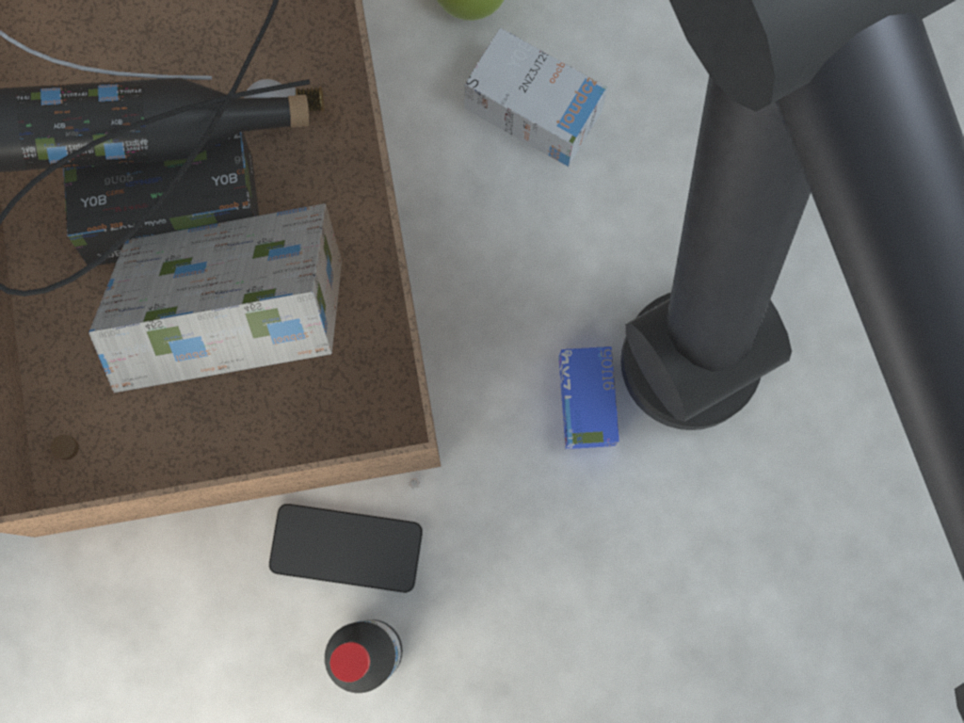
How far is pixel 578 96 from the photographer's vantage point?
1311 mm

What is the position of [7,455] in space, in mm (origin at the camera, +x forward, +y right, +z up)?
(1246, -441, -87)

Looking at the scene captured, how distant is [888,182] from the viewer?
26.02 inches

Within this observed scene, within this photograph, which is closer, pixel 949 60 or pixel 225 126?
pixel 225 126

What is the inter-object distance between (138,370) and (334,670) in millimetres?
322

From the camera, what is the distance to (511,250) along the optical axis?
1354mm

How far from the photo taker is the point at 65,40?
54.63 inches

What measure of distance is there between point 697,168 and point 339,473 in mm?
488

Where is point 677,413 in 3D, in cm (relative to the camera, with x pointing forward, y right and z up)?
(122.6, 17.8, -4.8)

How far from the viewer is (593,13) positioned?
4.590ft

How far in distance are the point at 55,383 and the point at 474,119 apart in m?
0.498

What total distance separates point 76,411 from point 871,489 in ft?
2.571

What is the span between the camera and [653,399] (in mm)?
1293

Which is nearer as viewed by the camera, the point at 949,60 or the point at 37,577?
the point at 37,577

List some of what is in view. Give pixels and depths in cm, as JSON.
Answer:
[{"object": "phone", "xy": [345, 548], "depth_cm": 129.4}, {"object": "box", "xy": [588, 397], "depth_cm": 128.5}]

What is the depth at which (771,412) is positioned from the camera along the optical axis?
1.327m

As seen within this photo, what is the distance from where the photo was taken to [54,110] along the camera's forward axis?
120.6 centimetres
